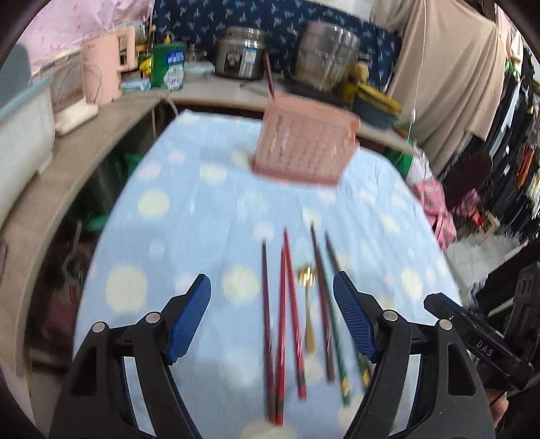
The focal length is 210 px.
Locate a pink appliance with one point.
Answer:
(104, 64)

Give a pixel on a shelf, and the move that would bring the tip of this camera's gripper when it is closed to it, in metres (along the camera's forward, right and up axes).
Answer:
(209, 91), offset (0.484, -0.215, 0.486)

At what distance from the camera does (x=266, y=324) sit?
21.8 cm

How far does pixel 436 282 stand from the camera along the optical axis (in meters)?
0.316

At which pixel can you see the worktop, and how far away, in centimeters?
(189, 215), 28.6 centimeters

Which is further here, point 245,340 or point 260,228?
point 260,228

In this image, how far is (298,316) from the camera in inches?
9.15

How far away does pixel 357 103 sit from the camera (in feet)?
2.465

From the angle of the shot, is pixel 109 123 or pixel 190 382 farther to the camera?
pixel 109 123

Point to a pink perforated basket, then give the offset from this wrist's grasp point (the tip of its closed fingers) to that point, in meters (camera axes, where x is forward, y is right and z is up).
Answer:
(303, 148), offset (0.209, 0.057, 0.155)

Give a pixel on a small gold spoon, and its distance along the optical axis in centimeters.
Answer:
(307, 304), 24.6 centimeters

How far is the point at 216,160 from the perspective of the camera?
0.379m

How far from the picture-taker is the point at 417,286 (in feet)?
0.984

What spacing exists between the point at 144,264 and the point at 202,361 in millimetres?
137

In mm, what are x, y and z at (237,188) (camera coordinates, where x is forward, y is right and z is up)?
(344, -55, 52)

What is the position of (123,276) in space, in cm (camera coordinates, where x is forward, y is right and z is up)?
(20.5, -18.4, -7.1)

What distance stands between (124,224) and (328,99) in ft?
2.882

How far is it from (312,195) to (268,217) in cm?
10.8

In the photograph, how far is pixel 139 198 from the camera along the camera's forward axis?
280 mm

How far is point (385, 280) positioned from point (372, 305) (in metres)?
0.265

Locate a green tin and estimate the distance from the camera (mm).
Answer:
[168, 66], 482 mm

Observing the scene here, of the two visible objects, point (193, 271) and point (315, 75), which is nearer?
point (193, 271)

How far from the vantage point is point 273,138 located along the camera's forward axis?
0.322 meters
